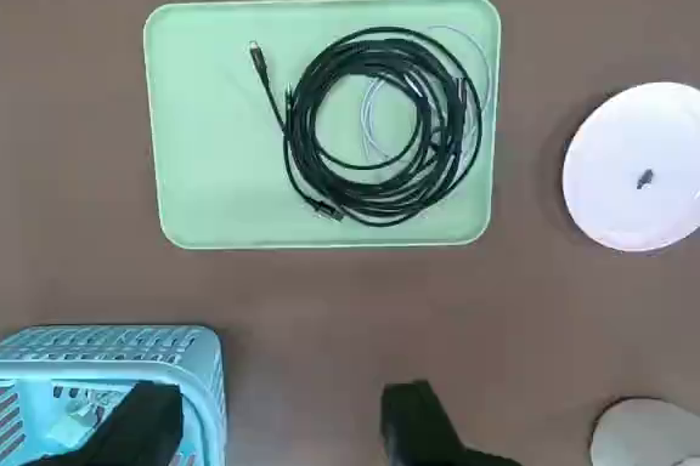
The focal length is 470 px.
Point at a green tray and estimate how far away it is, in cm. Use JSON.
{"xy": [215, 164], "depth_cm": 53.4}
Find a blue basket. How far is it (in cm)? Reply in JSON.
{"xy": [105, 339], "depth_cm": 52.4}
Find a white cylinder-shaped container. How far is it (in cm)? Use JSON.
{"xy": [638, 438], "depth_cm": 53.0}
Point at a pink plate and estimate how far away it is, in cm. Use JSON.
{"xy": [638, 164], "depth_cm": 52.3}
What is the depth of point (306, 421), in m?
0.607
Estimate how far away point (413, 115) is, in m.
0.518
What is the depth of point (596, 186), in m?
0.527
